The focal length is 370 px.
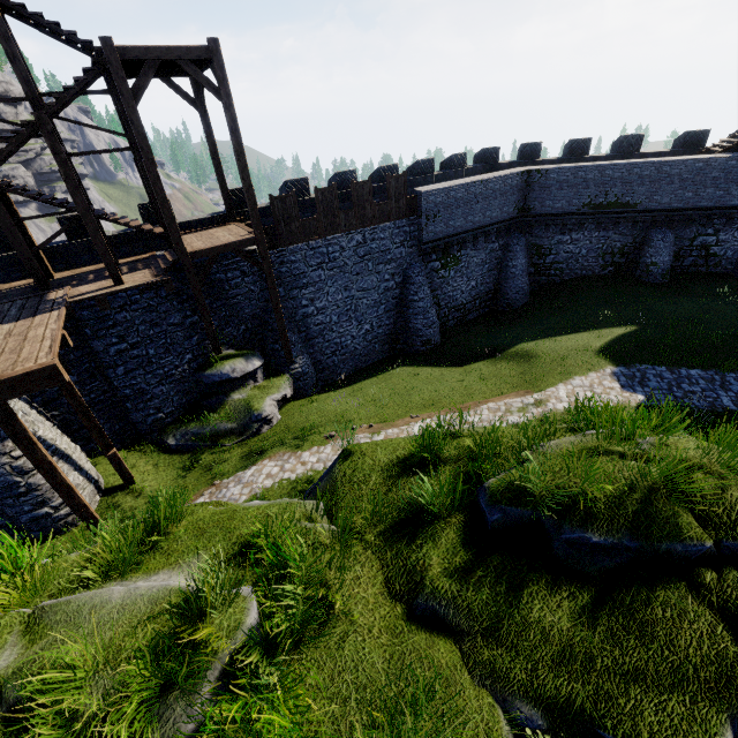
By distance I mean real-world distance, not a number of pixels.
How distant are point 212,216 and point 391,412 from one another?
1263 cm

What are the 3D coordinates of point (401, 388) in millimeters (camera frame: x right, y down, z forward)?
(1674, 969, 18797)

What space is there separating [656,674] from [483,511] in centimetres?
225

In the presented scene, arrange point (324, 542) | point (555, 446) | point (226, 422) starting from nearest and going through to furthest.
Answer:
point (324, 542), point (555, 446), point (226, 422)

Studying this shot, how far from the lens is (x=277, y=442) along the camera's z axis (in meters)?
14.9

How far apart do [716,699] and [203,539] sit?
6.21 meters

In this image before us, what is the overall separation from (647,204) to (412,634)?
26822 mm

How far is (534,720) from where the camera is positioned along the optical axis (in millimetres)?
3844

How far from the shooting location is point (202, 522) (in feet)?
19.3

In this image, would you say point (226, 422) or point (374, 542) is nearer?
point (374, 542)

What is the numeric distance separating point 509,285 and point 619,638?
2363cm

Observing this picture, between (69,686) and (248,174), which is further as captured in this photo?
(248,174)

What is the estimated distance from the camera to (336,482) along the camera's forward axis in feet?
21.5

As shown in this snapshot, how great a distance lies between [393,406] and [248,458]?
6.52 m

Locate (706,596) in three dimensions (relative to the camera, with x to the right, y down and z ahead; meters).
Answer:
(3.76, 2.54, 4.11)

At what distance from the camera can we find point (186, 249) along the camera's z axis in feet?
44.4

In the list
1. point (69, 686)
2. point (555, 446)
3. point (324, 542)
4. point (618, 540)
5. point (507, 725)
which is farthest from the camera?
point (555, 446)

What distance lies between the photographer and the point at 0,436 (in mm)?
10141

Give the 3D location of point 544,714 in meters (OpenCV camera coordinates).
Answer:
(1.83, 3.60, 3.85)

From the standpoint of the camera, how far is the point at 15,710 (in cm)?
344

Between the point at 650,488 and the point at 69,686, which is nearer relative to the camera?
the point at 69,686

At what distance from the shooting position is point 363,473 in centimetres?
655

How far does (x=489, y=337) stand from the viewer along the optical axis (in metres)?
22.6
